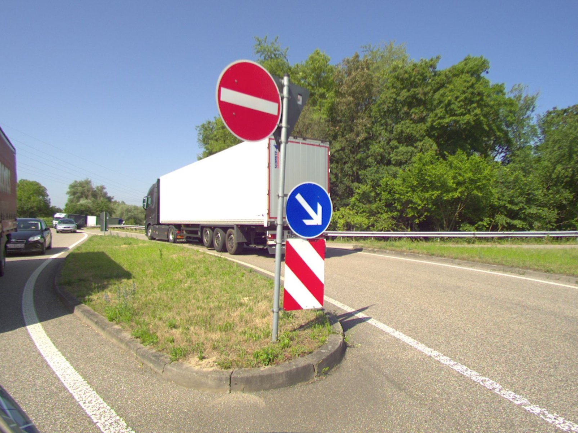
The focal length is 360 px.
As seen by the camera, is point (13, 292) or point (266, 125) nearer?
point (266, 125)

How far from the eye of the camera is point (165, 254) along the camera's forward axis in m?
12.9

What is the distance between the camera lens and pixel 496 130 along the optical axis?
3369 cm

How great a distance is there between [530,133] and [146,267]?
48.4 m

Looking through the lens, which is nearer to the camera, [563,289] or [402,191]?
[563,289]

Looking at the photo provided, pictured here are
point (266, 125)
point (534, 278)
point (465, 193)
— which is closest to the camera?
point (266, 125)

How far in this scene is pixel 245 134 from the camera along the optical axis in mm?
3450

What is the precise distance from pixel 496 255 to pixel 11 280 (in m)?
14.0

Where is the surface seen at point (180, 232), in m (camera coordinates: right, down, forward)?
(-5.95, 0.85, 19.73)

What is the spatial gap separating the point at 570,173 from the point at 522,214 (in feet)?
13.9

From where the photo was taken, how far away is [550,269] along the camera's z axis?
8.83 metres

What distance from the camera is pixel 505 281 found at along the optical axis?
27.0 ft

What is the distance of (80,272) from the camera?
8872 mm

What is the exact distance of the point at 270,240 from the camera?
13.9 metres

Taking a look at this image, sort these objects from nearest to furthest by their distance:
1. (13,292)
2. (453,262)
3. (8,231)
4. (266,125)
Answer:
(266,125), (13,292), (8,231), (453,262)

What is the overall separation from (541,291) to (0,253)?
39.9ft

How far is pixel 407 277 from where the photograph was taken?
8.51 metres

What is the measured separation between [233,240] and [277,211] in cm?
381

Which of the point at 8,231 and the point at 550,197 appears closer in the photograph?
the point at 8,231

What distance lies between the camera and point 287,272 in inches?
380

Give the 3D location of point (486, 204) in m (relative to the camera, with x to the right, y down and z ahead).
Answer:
(15.55, -0.97, 28.73)

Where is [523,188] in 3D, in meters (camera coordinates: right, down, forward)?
(18.77, -2.18, 29.19)

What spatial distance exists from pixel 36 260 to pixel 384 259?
12.3m
